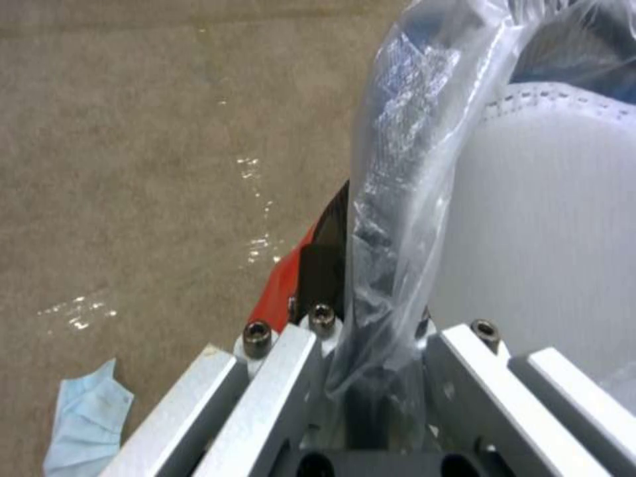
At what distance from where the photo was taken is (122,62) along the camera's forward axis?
30.52 inches

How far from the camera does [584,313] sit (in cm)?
15.8

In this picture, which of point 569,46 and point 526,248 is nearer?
point 569,46

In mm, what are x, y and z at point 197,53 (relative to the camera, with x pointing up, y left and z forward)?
(361, 318, 842)

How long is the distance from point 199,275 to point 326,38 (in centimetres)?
69.8

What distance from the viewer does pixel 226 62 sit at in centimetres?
84.5

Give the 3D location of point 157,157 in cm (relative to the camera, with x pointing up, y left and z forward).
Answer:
(12.4, 32.9, 65.8)

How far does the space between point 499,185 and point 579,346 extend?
69mm

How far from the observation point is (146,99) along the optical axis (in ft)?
2.397

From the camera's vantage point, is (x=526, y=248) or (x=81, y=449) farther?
(x=81, y=449)

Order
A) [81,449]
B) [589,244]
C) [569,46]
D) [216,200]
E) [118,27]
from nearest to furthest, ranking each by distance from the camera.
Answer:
[569,46] < [589,244] < [81,449] < [216,200] < [118,27]

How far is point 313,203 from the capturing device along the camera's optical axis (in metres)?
0.670

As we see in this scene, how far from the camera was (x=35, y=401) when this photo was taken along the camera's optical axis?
16.83 inches

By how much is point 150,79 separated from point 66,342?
49.7 cm

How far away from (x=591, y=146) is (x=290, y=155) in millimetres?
609

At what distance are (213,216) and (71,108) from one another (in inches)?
14.75

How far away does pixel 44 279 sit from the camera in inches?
19.83

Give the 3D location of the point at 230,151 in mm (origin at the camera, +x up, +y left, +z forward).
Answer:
(141, 190, 697)

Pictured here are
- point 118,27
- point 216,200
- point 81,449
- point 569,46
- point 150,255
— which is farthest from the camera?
point 118,27

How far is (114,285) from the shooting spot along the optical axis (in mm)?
518

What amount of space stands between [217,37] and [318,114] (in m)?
0.345

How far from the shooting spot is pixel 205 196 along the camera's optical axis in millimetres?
632

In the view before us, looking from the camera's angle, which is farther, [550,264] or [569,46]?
[550,264]
